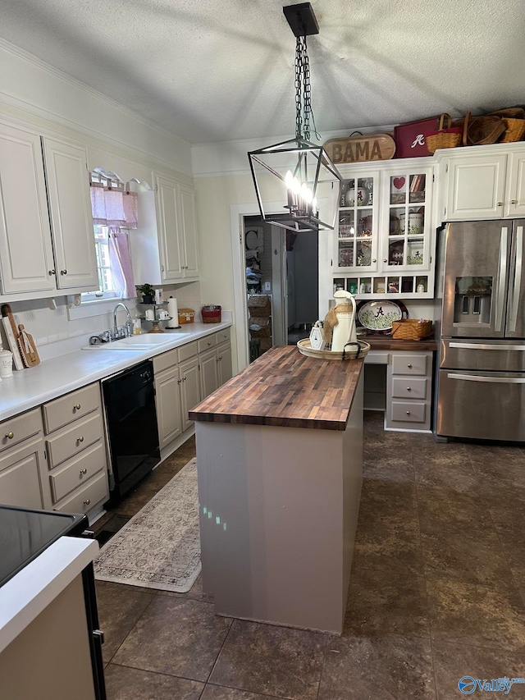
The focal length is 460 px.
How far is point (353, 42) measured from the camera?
2.55 meters

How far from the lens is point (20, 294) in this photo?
2545mm

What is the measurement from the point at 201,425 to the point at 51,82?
2351 mm

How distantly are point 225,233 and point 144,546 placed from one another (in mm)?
3262

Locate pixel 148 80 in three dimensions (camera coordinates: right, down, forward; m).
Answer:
(-0.74, -1.75, 3.01)

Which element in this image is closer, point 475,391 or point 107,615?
point 107,615

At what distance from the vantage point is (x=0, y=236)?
7.86 ft

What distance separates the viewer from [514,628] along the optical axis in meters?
1.92

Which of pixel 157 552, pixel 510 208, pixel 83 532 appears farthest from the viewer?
pixel 510 208

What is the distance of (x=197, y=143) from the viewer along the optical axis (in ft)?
15.3

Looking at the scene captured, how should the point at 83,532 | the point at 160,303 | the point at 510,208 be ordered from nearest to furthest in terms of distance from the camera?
the point at 83,532 < the point at 510,208 < the point at 160,303

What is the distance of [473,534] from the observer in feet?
8.43

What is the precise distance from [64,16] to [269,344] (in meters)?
4.78

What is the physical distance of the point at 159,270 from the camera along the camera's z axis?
4.12 meters

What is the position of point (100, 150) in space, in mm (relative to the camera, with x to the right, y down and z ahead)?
(-1136, -1398, 3254)

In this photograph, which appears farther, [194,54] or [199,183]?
[199,183]

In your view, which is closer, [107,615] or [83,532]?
[83,532]

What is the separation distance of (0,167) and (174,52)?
115 cm

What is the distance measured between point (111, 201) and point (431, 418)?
10.6 ft

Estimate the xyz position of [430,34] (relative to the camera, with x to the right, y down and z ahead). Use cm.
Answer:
(90, -169, 248)

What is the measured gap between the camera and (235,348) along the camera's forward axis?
502 cm

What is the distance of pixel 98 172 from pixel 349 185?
2.16 meters

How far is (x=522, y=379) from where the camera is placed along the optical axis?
3572 millimetres
